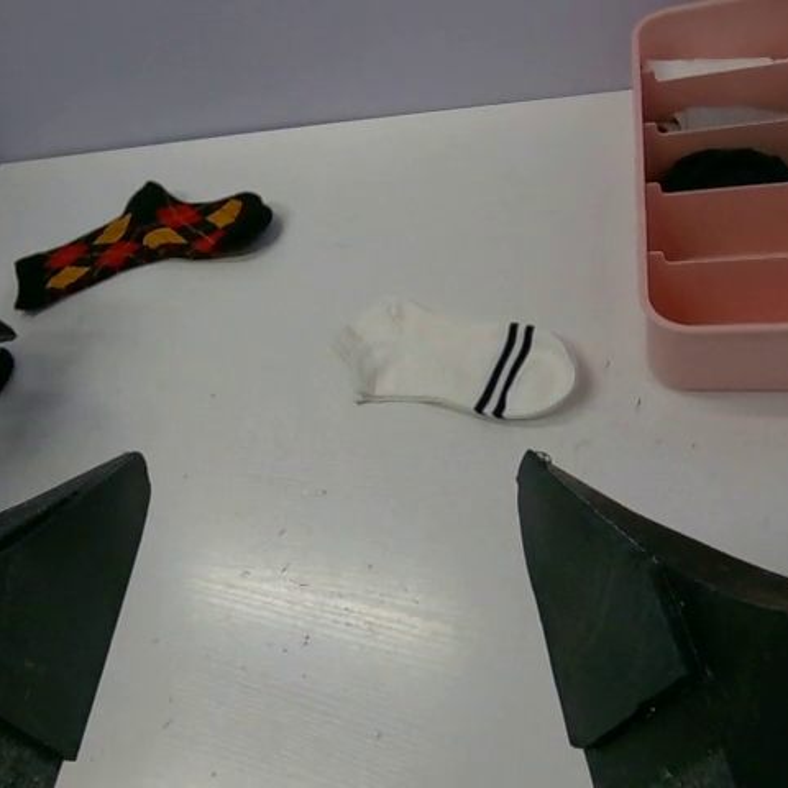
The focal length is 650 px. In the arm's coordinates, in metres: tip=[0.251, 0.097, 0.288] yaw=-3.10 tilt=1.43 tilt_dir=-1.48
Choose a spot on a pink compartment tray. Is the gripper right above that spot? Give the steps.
Pink compartment tray: at (751, 270)
Going straight down, the gripper lands at: (508, 660)
Gap right in the image ≈ 0.182 m
Gap up in the image ≈ 0.214 m
Image right, in the arm's axes = (cos(yaw), sin(yaw)) = (cos(-3.10), sin(-3.10)) = (-0.999, -0.042)
Image up, in the arm's axes = (-sin(yaw), cos(yaw)) = (0.042, -0.999)
Move = gap right × image right + gap up × image up = 0.182 × (-0.999, -0.042) + 0.214 × (0.042, -0.999) = (-0.173, -0.221) m
Goal = tip + move = (0.251, 0.097) + (-0.173, -0.221) = (0.078, -0.124) m
Distance to move = √((-0.173)² + (-0.221)²) = 0.281 m
Lined up (within 0.02 m)? 0.281 ≥ 0.02, so no
